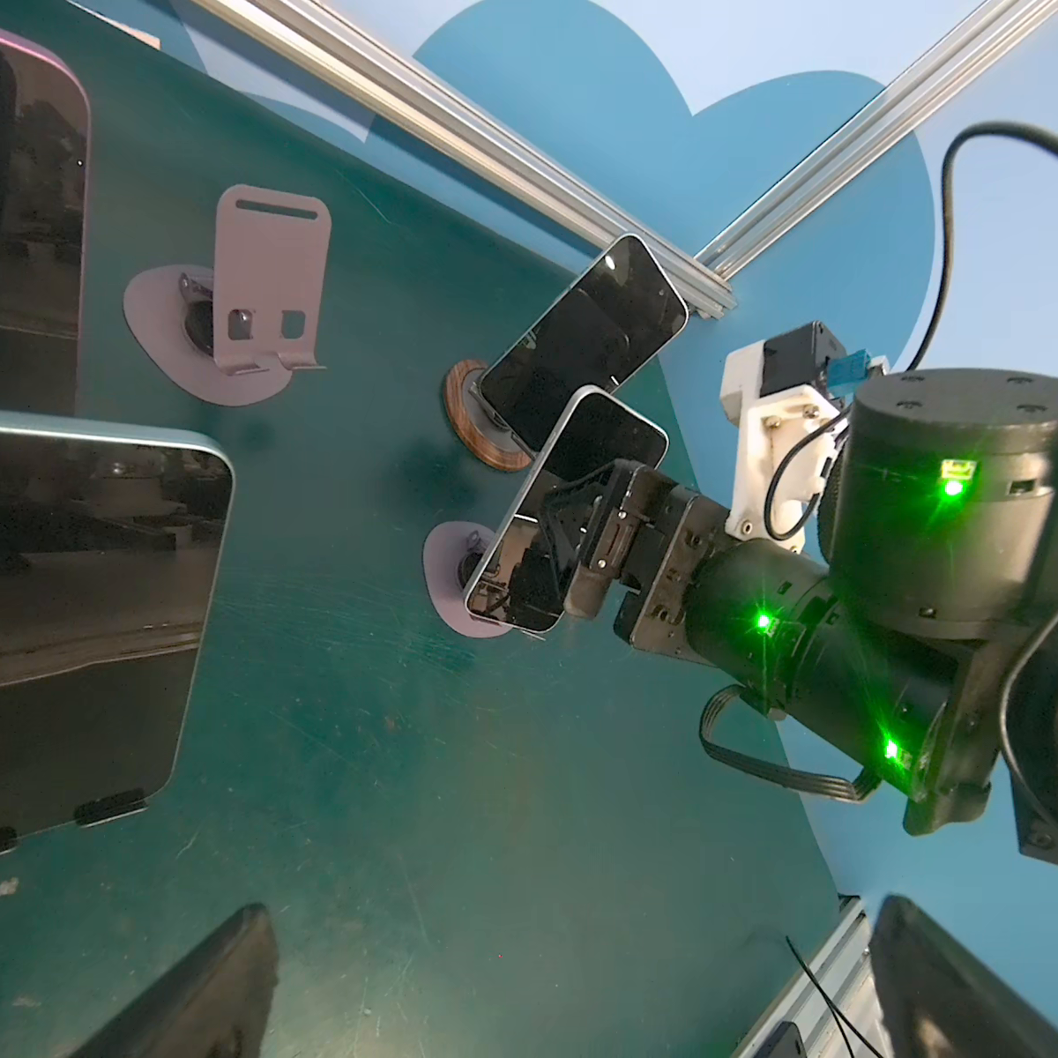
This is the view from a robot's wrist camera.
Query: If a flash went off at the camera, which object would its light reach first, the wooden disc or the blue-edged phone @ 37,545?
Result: The blue-edged phone.
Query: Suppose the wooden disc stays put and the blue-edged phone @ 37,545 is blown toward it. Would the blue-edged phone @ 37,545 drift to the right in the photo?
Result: Yes.
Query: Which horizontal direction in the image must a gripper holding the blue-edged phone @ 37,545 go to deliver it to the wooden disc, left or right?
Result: Right.
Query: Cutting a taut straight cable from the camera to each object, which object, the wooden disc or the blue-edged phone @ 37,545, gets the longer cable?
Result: The wooden disc.
